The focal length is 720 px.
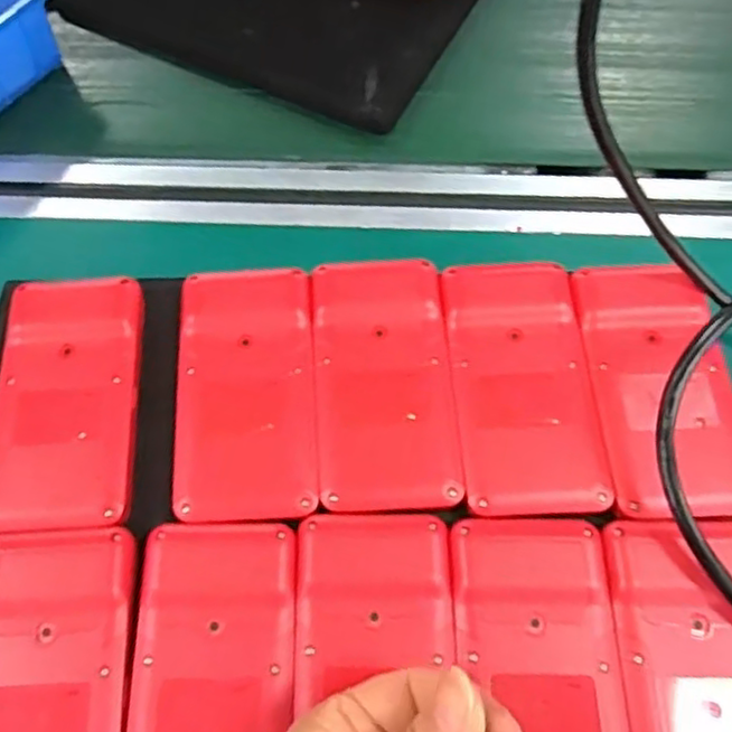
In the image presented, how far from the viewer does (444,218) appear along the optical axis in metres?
0.402

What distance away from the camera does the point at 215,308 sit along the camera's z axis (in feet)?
1.126

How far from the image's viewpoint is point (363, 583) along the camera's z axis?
297 millimetres

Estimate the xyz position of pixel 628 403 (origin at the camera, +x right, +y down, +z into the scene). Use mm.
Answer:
(116, 16, 331)

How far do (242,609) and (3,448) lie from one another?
0.129 meters

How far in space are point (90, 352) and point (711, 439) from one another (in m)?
0.283

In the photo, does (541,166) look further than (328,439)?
Yes

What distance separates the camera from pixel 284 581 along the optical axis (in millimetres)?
297

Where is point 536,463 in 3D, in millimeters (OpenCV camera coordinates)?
(73, 42, 320)

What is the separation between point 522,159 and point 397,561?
9.74 inches

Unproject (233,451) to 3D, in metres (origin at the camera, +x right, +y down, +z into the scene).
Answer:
(-0.059, 0.037, 0.318)

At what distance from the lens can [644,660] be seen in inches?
11.41

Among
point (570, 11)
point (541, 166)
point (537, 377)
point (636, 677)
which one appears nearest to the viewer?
point (636, 677)

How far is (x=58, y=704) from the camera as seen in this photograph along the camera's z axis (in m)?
0.276

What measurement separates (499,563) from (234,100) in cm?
31.2

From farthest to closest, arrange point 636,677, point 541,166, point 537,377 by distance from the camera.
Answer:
point 541,166 → point 537,377 → point 636,677

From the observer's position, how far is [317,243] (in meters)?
0.401

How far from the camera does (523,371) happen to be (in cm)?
33.6

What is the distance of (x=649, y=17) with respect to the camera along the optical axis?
1.565 ft

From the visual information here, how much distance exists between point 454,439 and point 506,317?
6.6 cm

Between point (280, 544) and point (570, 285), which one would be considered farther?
point (570, 285)

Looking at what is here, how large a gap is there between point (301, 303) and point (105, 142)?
19.6cm

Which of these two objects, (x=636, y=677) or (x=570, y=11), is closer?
(x=636, y=677)
